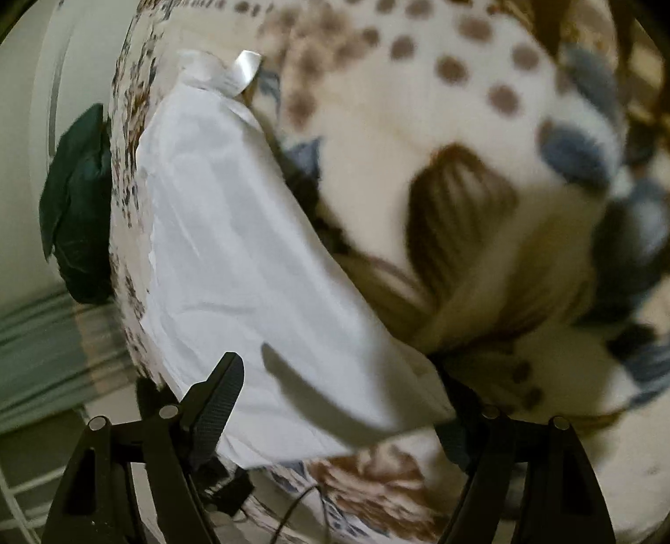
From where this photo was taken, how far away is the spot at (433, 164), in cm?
7.9 cm
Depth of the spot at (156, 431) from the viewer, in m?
0.055 m
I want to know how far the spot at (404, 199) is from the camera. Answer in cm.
9.0 cm
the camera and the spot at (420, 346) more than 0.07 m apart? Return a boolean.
True
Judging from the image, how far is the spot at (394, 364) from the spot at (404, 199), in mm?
56 mm
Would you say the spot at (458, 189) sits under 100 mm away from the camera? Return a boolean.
True
